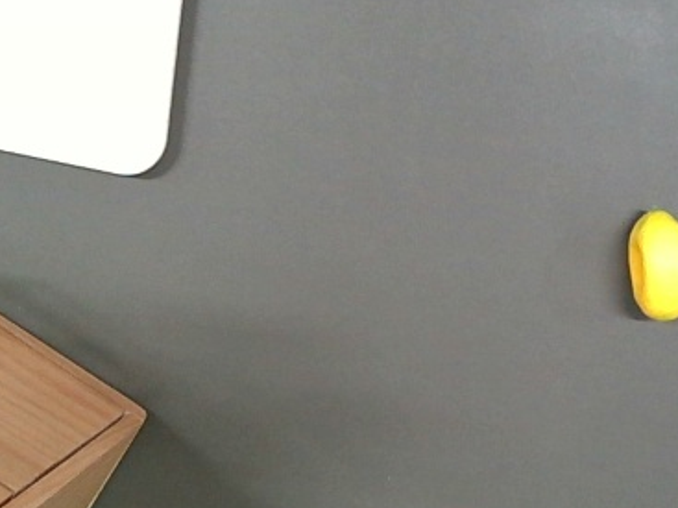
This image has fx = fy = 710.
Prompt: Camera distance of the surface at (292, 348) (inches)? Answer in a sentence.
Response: The depth of the surface at (292, 348) is 24.0 in.

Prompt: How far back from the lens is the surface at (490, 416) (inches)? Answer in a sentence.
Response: Measured from the camera, the surface at (490, 416) is 23.2 in away.

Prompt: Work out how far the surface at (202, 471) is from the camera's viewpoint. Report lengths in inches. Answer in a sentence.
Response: In this image, the depth of the surface at (202, 471) is roughly 25.4 in.

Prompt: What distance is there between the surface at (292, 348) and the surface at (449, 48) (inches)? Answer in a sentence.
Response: The distance separating the surface at (292, 348) and the surface at (449, 48) is roughly 10.8 in.

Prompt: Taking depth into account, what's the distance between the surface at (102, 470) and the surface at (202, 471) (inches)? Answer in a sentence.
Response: distance from the surface at (102, 470) to the surface at (202, 471) is roughly 3.3 in

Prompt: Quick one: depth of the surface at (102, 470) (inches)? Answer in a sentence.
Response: Looking through the camera, the surface at (102, 470) is about 24.0 in away.

